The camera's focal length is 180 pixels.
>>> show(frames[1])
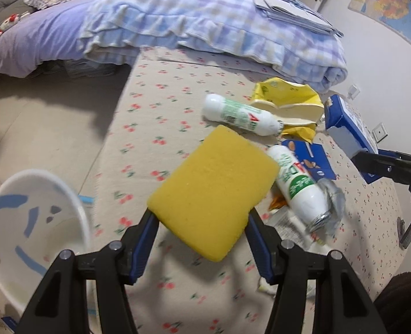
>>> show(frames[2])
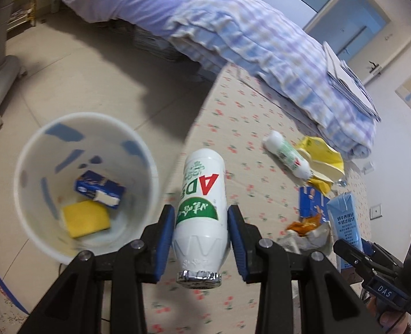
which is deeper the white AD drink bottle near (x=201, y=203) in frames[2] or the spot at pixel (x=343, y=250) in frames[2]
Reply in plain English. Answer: the spot at pixel (x=343, y=250) in frames[2]
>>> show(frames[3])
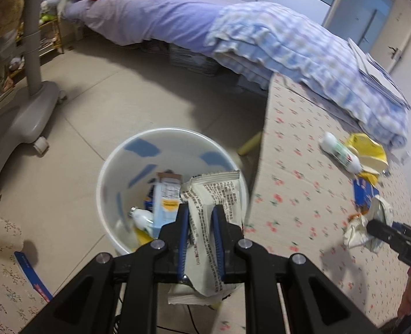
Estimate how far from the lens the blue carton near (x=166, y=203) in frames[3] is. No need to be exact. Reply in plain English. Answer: That's 28 centimetres.
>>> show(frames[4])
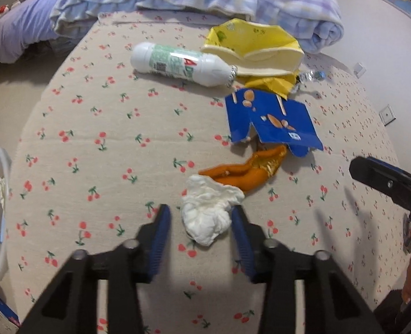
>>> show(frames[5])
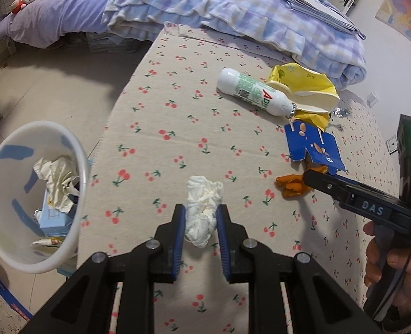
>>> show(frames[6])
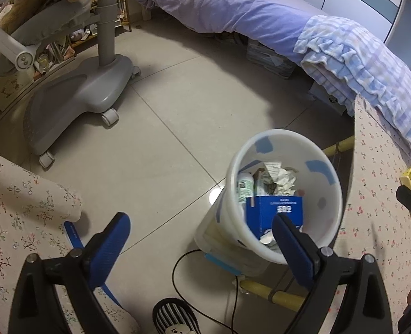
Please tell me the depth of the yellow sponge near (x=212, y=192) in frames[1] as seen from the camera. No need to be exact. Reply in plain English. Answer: Approximately 11 centimetres.
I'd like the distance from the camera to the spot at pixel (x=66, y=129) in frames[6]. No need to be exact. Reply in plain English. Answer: 57 centimetres from the camera.
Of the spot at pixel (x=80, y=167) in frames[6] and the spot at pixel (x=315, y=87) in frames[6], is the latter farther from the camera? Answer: Yes.
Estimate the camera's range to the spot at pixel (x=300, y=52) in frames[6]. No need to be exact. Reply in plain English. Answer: Its depth is about 41 centimetres.
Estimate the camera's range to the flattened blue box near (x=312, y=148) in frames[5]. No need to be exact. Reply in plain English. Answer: Close to 21 centimetres.
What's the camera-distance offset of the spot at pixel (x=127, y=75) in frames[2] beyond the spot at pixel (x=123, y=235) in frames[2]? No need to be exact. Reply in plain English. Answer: About 34 centimetres further away.
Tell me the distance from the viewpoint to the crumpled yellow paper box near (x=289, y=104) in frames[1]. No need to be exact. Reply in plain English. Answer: 26 centimetres, roughly.
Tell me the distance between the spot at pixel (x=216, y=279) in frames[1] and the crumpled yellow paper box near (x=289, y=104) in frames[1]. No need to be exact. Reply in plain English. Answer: About 28 centimetres, straight-line.
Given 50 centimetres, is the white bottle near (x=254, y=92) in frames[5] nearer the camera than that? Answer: Yes.
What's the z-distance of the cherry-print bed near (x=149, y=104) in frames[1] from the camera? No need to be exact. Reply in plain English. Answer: That's 23 centimetres.
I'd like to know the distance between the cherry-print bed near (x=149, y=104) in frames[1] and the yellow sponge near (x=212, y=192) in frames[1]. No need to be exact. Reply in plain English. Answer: It comes to 18 centimetres.
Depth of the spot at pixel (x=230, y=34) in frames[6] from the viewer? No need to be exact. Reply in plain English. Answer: The spot at pixel (x=230, y=34) in frames[6] sits about 87 centimetres away.
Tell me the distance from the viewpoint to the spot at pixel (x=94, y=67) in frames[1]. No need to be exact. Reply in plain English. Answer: Its depth is about 62 centimetres.
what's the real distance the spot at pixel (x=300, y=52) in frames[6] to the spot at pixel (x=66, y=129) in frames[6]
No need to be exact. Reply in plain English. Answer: Looks like 92 centimetres.
